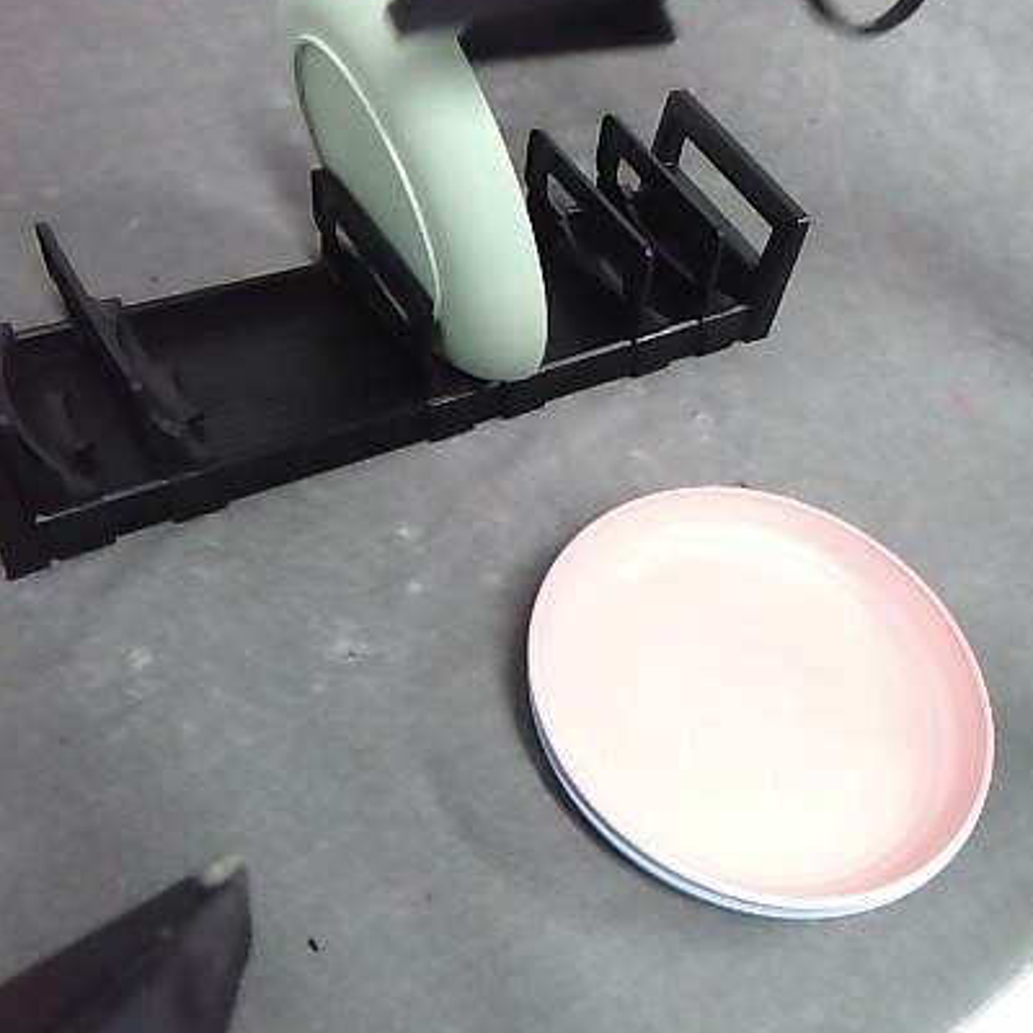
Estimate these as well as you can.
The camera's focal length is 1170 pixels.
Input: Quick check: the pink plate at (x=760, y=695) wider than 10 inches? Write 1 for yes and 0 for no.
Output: 0
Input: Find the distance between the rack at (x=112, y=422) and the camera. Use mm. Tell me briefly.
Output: In camera coordinates, the rack at (x=112, y=422) has a depth of 517 millimeters.
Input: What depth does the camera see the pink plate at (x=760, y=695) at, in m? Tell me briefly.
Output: Seen from the camera, the pink plate at (x=760, y=695) lies at a depth of 0.51 meters.
